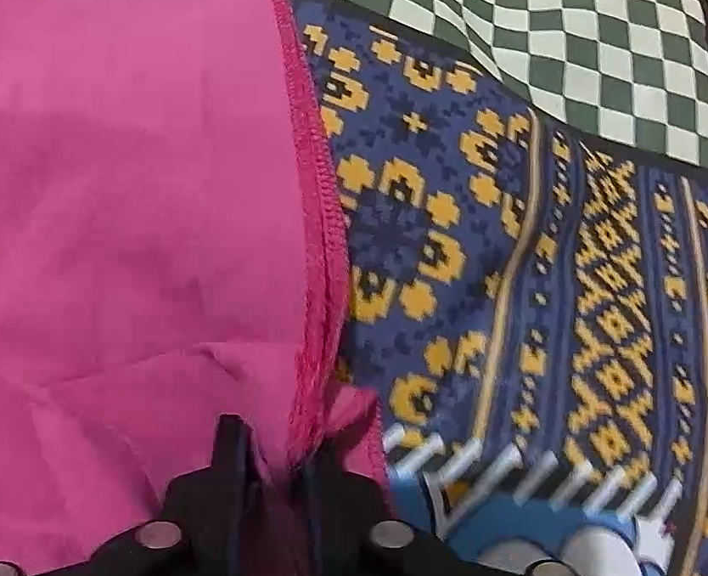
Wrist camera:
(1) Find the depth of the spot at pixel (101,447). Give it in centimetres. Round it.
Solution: approximately 10 centimetres
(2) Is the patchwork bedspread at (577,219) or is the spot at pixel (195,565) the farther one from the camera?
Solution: the patchwork bedspread at (577,219)
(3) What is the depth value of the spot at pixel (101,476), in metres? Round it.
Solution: approximately 0.10 metres
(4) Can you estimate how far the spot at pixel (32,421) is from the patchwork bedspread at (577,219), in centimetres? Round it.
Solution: approximately 16 centimetres
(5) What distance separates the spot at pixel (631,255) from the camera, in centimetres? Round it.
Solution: approximately 15 centimetres
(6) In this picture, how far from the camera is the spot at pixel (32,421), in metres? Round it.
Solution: approximately 0.10 metres
